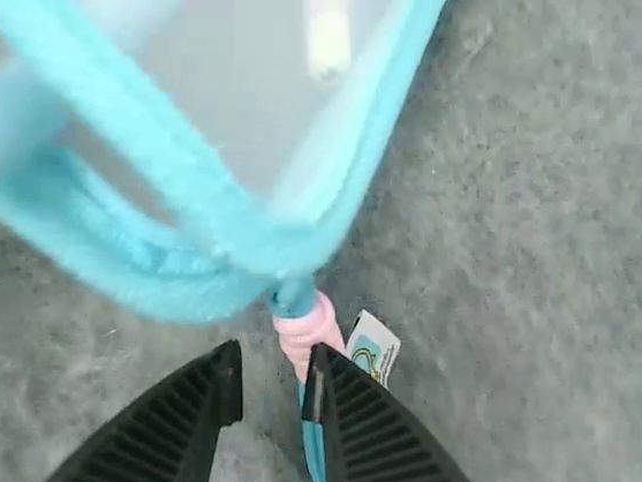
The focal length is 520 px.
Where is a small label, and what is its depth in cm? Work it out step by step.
Location: (374, 346)
Opposite edges: (353, 330), (393, 363)
Apparent size = sqrt((393 - 353)^2 + (363 - 330)^2) = 52 px
Real size ≈ 1.9 cm
Distance = focal length * real size / apparent size = 520 * 1.9 / 52 = 19.0 cm
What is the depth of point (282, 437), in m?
0.18
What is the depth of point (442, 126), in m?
0.20
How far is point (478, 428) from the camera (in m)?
0.19
